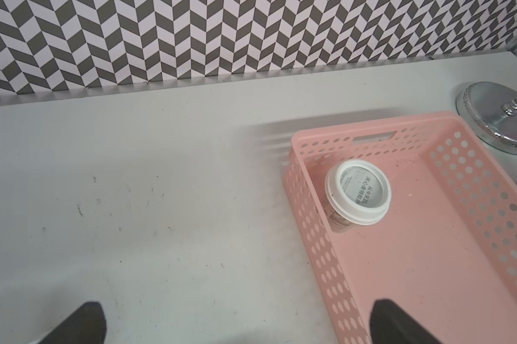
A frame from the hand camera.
In this shot, the vertical image direction of the lid @ x=358, y=184 with respect to the pink basket @ x=463, y=253 is up.
For the lid @ x=358, y=184 to get to the pink basket @ x=463, y=253, it must be dragged across the image to the right.
